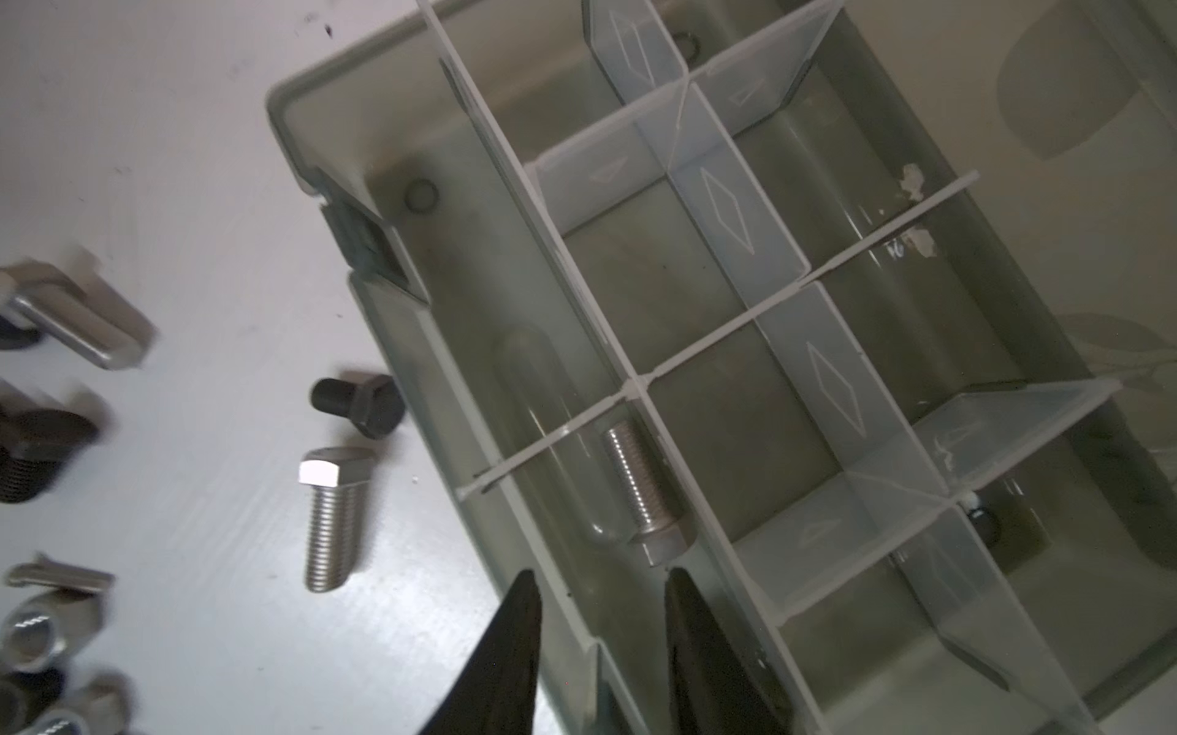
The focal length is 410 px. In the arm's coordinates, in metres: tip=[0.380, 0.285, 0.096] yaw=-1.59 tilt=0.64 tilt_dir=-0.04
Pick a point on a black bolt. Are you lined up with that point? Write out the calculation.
Black bolt: at (369, 402)
Where the gripper would land if it went straight down: (596, 520)
Gap right in the picture ≈ -0.088 m
Gap up in the picture ≈ 0.044 m
Picture right, in the arm's axes = (cos(yaw), sin(yaw)) = (cos(-1.59), sin(-1.59)) = (-0.019, -1.000)
Picture up, in the arm's axes = (-sin(yaw), cos(yaw)) = (1.000, -0.019)
Move = gap right · picture right + gap up · picture up = -0.088 · (-0.019, -1.000) + 0.044 · (1.000, -0.019) = (0.046, 0.087) m
Goal = tip + move = (0.380, 0.285) + (0.046, 0.087) = (0.426, 0.372) m
Length of the move = √(0.046² + 0.087²) = 0.098 m
Lined up (within 0.02 m)? 0.098 ≥ 0.02, so no
